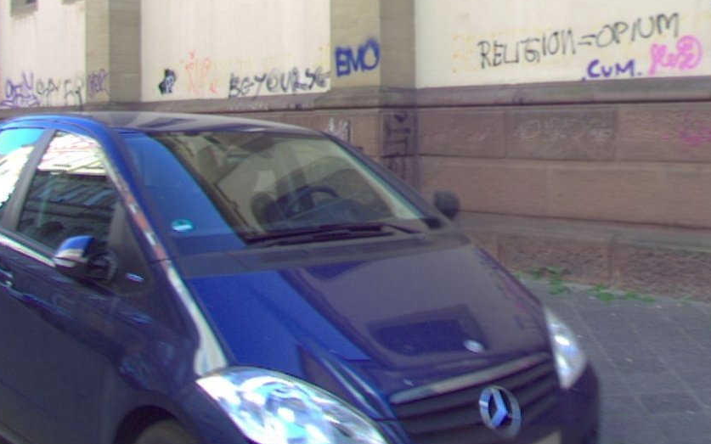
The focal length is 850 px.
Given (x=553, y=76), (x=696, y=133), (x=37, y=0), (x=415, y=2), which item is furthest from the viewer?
(x=37, y=0)

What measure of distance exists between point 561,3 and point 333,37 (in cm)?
264

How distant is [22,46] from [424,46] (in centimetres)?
1075

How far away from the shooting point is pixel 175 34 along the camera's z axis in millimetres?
12392

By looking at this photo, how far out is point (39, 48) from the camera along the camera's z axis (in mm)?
16097

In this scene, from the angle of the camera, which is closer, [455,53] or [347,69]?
[455,53]

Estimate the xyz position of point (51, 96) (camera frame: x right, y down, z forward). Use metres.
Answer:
(-5.31, -2.22, 15.79)

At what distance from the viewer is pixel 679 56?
6376mm

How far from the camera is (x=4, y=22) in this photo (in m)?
17.3

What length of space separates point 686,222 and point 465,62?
2819mm

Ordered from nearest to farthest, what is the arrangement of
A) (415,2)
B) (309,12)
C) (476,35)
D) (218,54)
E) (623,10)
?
(623,10) < (476,35) < (415,2) < (309,12) < (218,54)

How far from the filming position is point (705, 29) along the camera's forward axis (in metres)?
6.18

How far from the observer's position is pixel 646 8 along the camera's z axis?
6.57m

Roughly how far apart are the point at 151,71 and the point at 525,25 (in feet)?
23.3

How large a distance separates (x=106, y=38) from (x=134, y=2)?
0.69 m

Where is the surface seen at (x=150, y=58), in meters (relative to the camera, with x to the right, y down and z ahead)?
(-3.00, -2.39, 12.98)

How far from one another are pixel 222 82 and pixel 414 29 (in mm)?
3741

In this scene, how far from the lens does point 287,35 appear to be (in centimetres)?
1033

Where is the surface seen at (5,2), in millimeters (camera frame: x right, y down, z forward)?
(-6756, -4201, 17296)

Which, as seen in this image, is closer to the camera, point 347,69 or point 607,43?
point 607,43

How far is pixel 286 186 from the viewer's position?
470cm

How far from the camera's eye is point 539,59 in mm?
7423

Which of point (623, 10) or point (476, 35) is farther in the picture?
point (476, 35)
